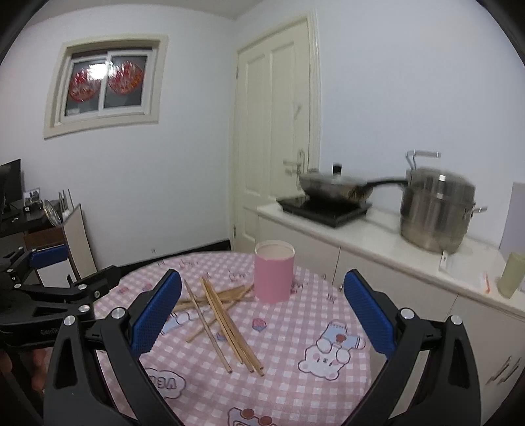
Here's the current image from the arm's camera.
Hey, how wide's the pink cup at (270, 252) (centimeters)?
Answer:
7.8 cm
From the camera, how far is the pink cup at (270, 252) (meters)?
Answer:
0.429 m
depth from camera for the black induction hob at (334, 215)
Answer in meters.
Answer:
0.642 m
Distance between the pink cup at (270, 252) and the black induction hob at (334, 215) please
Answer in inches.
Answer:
12.4 in
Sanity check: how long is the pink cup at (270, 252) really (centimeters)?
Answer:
13.4 cm
